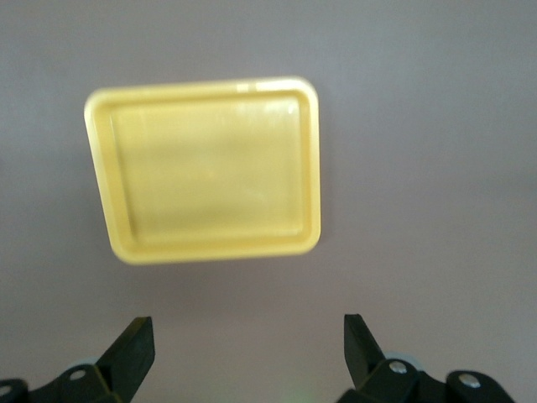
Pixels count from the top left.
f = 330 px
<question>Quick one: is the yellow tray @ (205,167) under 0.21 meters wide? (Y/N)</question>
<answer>N</answer>
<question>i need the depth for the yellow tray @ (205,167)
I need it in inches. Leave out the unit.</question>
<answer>20.1</answer>
